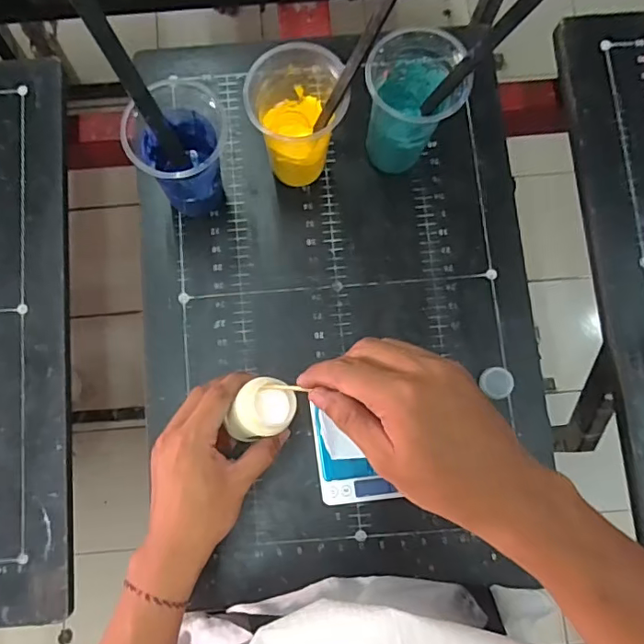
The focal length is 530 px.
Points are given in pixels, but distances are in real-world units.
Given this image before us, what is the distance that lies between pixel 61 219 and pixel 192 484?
1.124 feet

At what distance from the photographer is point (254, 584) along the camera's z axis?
1.568ft

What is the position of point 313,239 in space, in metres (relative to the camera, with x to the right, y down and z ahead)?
(-0.011, -0.084, 0.562)

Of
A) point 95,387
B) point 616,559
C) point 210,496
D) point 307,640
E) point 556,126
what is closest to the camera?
point 616,559

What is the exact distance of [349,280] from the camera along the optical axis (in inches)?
22.01

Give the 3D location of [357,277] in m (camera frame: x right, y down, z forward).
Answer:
(0.035, -0.045, 0.561)

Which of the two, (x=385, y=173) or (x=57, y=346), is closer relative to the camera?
(x=57, y=346)

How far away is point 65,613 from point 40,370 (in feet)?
0.776

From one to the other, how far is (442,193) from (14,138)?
1.521 ft

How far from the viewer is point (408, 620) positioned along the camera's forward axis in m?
0.318

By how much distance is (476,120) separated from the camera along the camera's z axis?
60.0cm

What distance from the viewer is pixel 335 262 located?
0.560 meters

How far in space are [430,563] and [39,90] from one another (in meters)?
0.634

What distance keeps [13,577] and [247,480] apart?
279mm

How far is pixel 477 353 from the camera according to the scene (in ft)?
1.793

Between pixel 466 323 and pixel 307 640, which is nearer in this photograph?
pixel 307 640

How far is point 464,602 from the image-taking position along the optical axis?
1.415 feet

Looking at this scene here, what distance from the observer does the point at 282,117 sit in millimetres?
541

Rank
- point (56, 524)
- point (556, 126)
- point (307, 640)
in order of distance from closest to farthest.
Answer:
point (307, 640), point (56, 524), point (556, 126)

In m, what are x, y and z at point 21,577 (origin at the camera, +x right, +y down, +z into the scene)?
(-0.288, 0.244, 0.462)

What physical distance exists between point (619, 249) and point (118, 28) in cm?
144.4

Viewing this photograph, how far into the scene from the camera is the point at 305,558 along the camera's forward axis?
1.603 ft

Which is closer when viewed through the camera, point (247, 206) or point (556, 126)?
point (247, 206)
